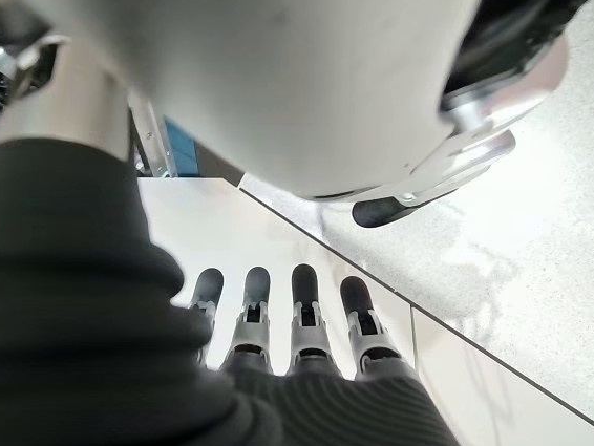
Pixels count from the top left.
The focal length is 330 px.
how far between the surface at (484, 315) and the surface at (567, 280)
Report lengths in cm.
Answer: 12.8 centimeters
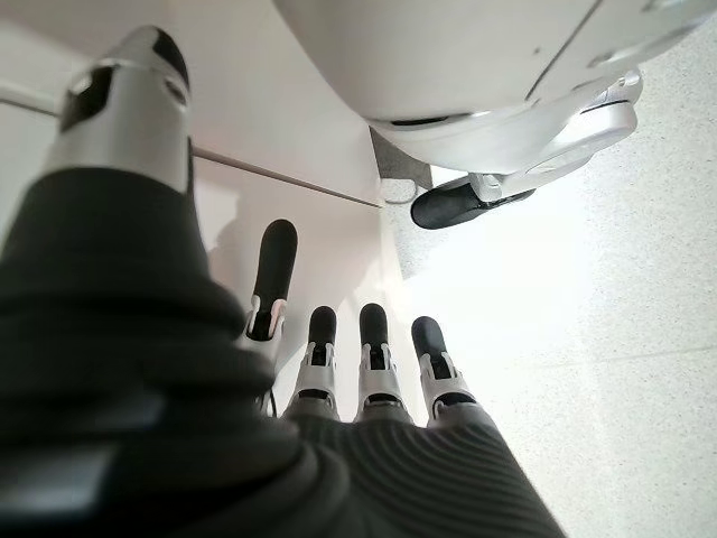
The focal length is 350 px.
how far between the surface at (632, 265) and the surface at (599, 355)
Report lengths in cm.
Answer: 14.5 centimeters
